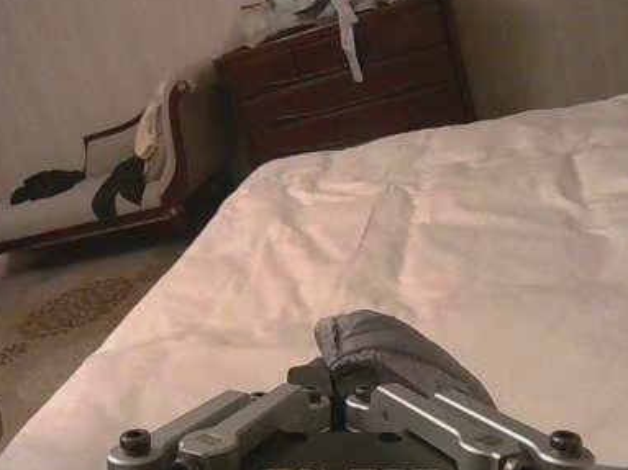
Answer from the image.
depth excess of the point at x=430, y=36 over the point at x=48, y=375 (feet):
1.6
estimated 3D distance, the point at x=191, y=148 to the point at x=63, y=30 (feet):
4.5
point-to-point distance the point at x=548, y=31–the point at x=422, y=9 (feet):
2.7
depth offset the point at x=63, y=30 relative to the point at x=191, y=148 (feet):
2.0
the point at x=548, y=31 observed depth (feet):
10.9
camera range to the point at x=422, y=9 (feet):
9.6
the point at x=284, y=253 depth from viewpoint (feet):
3.8
